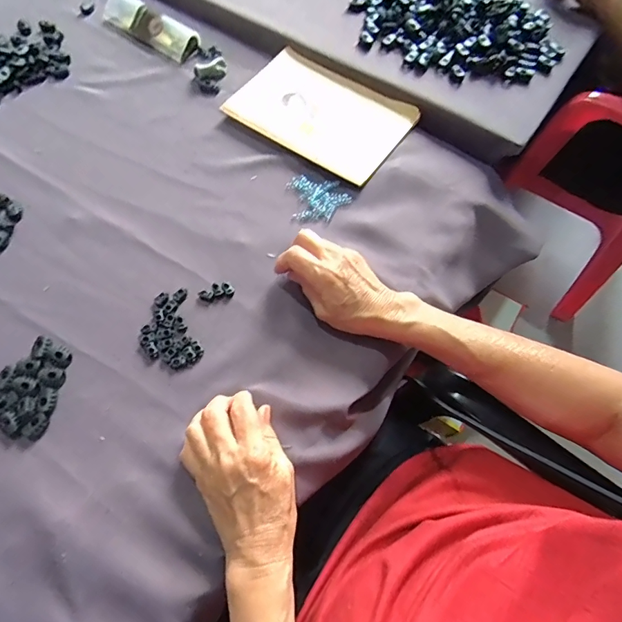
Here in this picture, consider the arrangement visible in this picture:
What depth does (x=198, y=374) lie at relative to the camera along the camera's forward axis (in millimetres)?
394

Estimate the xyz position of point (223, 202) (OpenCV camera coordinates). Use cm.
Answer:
(-10.1, -12.5, 48.4)

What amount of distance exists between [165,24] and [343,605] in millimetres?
721

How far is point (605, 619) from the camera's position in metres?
0.203

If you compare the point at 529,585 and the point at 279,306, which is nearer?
the point at 529,585

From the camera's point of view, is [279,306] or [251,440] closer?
[251,440]

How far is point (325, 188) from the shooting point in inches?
19.43

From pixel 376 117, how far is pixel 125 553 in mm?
533

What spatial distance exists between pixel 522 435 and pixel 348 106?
1.421 feet

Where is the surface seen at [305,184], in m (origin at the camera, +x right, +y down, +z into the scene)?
(-0.007, -0.147, 0.494)

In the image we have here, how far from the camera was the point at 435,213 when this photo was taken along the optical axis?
48.2 centimetres

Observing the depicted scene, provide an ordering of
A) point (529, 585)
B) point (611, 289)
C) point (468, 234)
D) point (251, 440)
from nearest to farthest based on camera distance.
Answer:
point (529, 585)
point (251, 440)
point (468, 234)
point (611, 289)

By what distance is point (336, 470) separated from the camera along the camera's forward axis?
389mm

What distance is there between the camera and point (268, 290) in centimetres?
43.7

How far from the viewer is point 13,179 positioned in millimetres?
479

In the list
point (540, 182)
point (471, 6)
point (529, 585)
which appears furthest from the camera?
point (540, 182)

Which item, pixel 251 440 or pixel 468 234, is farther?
pixel 468 234

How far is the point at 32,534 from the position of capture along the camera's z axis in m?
0.325

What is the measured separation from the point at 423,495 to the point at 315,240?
0.846 feet

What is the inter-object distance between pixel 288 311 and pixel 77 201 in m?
0.278

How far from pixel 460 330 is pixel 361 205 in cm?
18.0

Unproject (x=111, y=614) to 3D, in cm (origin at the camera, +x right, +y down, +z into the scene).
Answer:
(-14.8, 22.5, 30.8)

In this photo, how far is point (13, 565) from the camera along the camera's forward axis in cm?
31.7
